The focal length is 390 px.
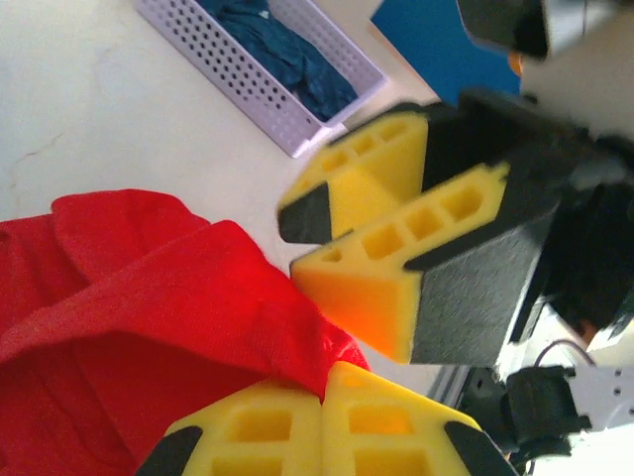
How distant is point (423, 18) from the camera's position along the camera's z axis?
1.977ft

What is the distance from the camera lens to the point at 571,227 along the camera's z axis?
10.8 cm

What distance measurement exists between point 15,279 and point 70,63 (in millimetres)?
281

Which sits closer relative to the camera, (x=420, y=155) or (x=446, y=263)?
(x=446, y=263)

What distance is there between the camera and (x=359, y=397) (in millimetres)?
73

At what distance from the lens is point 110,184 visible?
1.296 ft

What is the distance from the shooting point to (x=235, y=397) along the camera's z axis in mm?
74

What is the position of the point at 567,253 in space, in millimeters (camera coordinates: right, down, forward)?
(73, 5, 113)

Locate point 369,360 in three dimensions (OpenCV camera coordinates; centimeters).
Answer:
(6.2, 14.5, 46.0)

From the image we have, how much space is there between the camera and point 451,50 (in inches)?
23.65

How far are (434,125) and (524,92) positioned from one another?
4.3 centimetres

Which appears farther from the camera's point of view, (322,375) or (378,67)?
(378,67)

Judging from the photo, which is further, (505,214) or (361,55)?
(361,55)

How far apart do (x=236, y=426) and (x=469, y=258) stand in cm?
6.2

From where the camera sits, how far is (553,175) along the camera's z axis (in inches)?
3.86

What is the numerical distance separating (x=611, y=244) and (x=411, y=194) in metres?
0.067

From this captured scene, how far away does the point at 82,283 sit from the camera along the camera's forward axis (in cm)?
30.3
